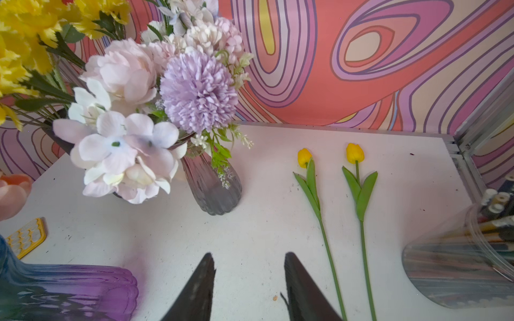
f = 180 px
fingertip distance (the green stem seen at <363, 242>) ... 31.2 cm
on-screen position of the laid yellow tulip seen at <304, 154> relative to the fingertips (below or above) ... Above
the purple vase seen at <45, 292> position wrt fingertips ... Left 24.7 cm / down 14.4 cm / forward 6.3 cm
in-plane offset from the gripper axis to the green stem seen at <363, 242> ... Right 20.1 cm / down 17.5 cm
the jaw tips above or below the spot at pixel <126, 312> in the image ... Above
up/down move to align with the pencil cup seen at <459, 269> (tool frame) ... Down 10.3 cm
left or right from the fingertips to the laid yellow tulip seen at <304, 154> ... Right
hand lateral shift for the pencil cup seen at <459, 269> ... Right 23.5 cm
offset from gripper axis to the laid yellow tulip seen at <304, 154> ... Right 13.0 cm / down 9.3 cm
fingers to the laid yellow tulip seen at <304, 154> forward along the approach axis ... 32.9 cm
